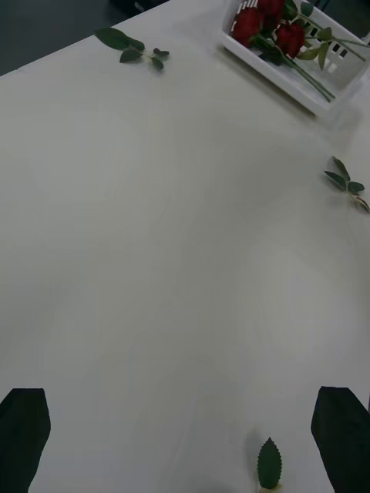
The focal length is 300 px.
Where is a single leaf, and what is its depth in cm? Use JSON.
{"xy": [270, 463], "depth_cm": 31.8}
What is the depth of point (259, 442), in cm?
34.1
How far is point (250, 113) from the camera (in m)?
0.655
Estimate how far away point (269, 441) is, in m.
0.325
